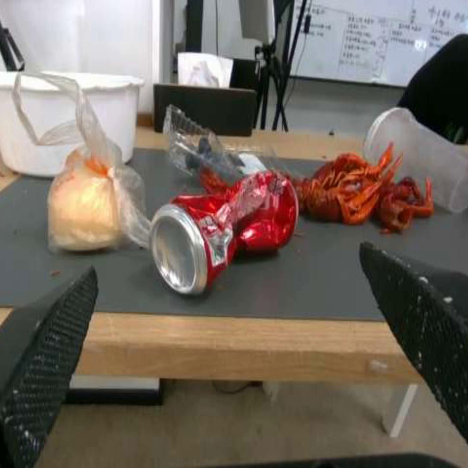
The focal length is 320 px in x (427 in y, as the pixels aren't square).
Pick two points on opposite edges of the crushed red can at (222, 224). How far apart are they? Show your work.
Physical size ≈ 13.2 cm
Opposite edges: (155, 263), (292, 186)
Size in pixels = √((292 - 155)² + (263 - 186)²) = 157 px
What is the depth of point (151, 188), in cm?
42.2
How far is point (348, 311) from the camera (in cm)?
24.3
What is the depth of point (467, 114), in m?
1.514
